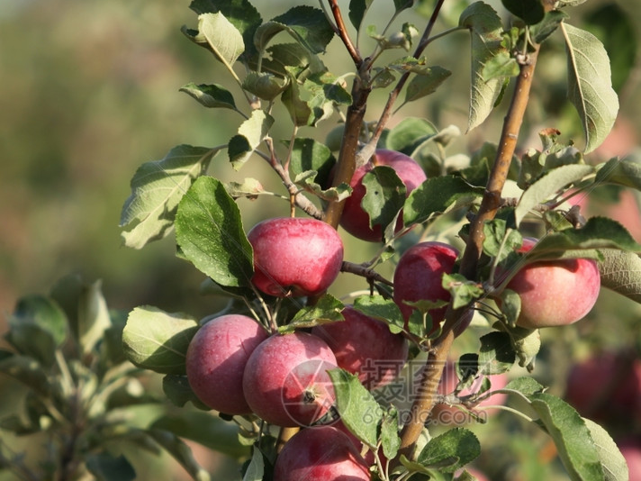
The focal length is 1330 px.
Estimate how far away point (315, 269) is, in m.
0.857
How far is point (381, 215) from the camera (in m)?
0.887
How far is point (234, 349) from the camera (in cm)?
86.2
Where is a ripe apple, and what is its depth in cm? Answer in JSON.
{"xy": [324, 480], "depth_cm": 83.6}
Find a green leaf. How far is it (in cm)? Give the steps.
Position in the image: (590, 85)
Opposite edges: (579, 29), (601, 142)
Apparent span = sqrt((601 - 579)^2 + (142 - 29)^2) = 115 px
True span: about 7.5 cm
Distance from the camera = focal length * true span / apparent span = 1330 * 7.5 / 115 = 86.7 cm
